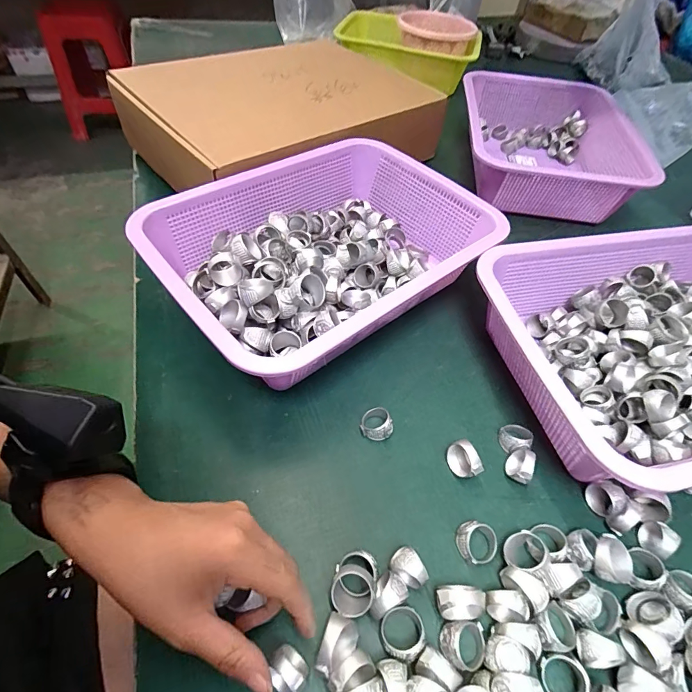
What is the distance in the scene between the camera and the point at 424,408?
0.35 meters

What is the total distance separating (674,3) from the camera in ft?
4.32

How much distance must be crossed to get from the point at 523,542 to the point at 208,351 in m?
0.30

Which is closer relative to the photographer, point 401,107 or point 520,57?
point 401,107

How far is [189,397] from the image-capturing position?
1.107 feet

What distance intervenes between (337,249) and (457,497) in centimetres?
24.0

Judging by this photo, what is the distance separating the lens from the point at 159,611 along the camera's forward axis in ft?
0.62

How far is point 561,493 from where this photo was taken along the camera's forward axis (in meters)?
0.31

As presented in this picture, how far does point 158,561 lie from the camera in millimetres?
193

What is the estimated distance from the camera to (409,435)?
0.33 meters

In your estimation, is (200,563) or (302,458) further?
(302,458)

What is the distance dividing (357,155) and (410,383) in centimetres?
28.1

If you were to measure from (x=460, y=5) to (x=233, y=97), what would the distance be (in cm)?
65.4

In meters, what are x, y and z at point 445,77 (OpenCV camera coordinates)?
(0.185, -0.498, 0.744)

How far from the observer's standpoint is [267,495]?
291mm

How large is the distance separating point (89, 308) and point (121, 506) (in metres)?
1.23

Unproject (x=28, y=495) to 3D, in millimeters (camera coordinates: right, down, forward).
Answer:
(-167, 79, 210)

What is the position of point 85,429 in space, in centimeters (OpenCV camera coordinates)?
(-13.3, 4.3, 20.5)

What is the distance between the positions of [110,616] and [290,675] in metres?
0.20

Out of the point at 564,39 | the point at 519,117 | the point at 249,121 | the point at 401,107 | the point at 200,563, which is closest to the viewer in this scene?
the point at 200,563

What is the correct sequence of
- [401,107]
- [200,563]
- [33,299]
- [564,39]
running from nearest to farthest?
[200,563] < [401,107] < [564,39] < [33,299]

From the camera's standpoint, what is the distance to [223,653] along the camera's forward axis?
19.1cm
